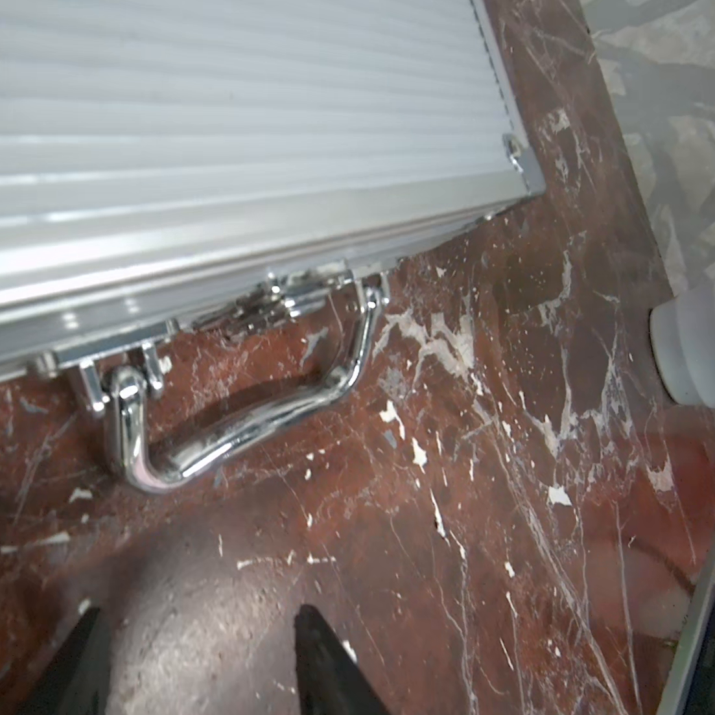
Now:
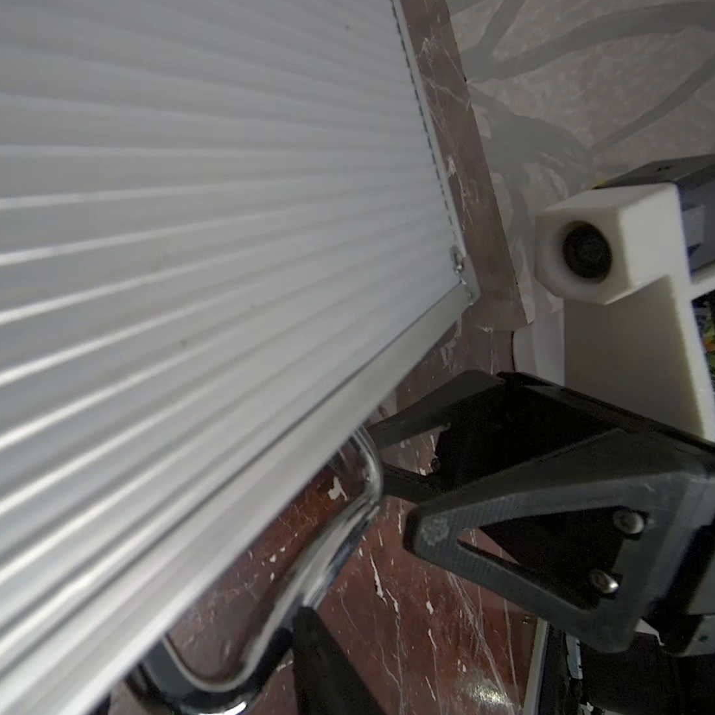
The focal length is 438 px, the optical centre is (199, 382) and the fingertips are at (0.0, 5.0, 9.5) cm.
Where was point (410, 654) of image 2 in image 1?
[480, 608]
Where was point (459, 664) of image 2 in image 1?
[551, 645]
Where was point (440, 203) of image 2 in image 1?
[496, 91]
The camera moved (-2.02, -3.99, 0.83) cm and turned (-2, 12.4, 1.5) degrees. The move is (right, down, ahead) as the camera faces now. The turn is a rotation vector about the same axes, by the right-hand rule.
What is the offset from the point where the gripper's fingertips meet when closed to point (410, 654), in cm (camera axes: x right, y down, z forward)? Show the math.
Same point in image 1: (480, 608)
Lens distortion: small
Corrected for the turn = (480, 608) rotated by (2, -12.4, -1.5) degrees = (362, 562)
Shift in y = 562 − 654 = -92 px
Pixels from centre = 562 − 382 = 180 px
Depth = (focal length × move down − pixels from centre × move ahead) / shift = (438 × (-3.99) − 180 × 0.83) / (-92) = (-1747.62 − 149.4) / (-92) = -1897.02 / (-92) = 20.6 cm
Right of the camera ≈ 10.0 cm
Down from the camera ≈ 12.0 cm
Offset = (right, down, depth) − fingertips = (10.0, 12.0, 20.6) − (0.0, 5.0, 9.5) = (10.0, 7.0, 11.1) cm
Between the fingers? no
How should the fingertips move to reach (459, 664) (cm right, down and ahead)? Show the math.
Same point in image 1: (551, 645)
Lens distortion: small
Corrected for the turn = (551, 645) rotated by (2, -12.4, -1.5) degrees = (417, 586)
Shift in y = 586 − 664 = -78 px
Pixels from centre = 586 − 382 = 204 px
Depth = (focal length × move down − pixels from centre × move ahead) / shift = (438 × (-3.99) − 204 × 0.83) / (-78) = (-1747.62 − 169.32) / (-78) = -1916.94 / (-78) = 24.6 cm
Right of the camera ≈ 14.7 cm
Down from the camera ≈ 14.9 cm
Offset = (right, down, depth) − fingertips = (14.7, 14.9, 24.6) − (0.0, 5.0, 9.5) = (14.7, 9.9, 15.1) cm
Between the fingers? no
